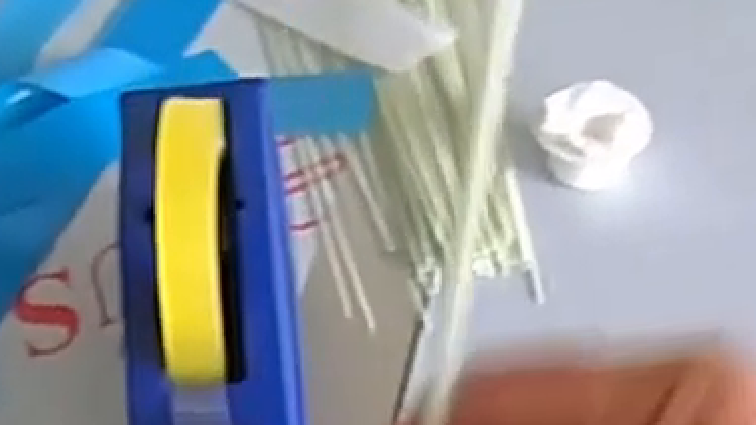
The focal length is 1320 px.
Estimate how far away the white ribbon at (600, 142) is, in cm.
63.8
